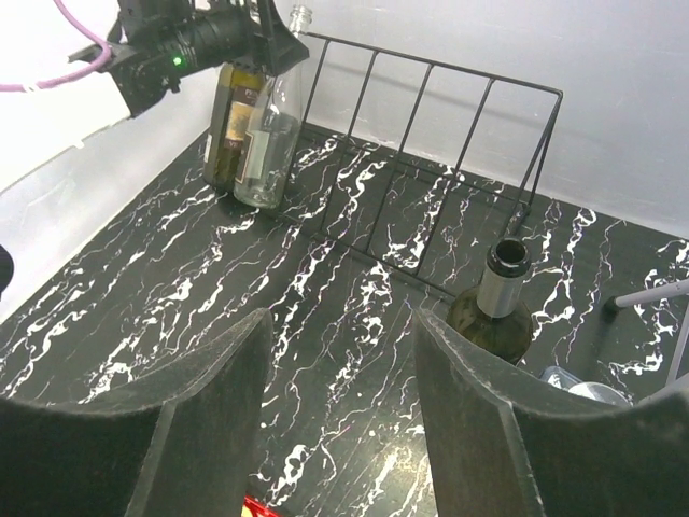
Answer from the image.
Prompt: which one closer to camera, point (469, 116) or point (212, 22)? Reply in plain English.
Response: The nearer one is point (212, 22).

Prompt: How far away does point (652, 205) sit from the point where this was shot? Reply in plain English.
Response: About 23.1 inches.

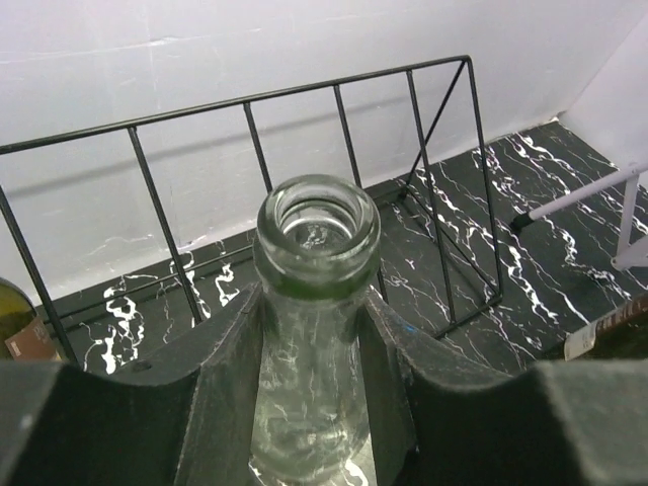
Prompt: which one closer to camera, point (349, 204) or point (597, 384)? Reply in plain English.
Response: The nearer one is point (597, 384).

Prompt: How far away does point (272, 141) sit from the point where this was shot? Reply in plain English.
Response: About 16.5 inches.

